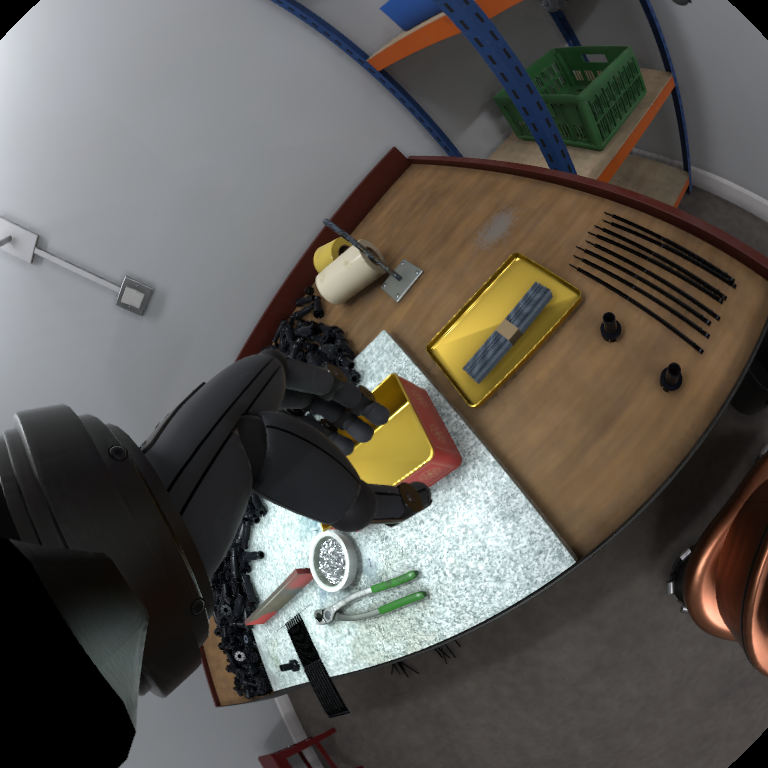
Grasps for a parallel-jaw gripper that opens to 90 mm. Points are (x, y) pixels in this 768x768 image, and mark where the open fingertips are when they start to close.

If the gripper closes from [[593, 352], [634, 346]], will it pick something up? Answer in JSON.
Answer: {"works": false, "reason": "misses"}

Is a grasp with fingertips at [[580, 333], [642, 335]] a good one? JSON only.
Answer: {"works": true}

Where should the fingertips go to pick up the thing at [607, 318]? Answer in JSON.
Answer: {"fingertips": [[591, 334], [631, 328]]}

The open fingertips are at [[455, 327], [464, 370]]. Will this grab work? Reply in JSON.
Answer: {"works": false, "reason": "finger_hits_object"}

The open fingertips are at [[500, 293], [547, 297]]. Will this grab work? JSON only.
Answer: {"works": false, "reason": "finger_hits_object"}

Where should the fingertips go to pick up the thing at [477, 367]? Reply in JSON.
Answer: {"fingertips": [[485, 333], [532, 343]]}

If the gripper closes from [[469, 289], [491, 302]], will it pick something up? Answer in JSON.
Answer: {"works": true}

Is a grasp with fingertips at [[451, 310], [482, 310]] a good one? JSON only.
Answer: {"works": true}

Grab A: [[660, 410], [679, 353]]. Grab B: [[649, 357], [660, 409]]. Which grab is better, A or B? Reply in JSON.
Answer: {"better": "A", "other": "slips"}

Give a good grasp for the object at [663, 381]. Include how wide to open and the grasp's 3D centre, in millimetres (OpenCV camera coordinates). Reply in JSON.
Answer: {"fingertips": [[650, 372], [689, 390]], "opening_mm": 45, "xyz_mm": [263, -2, 200]}

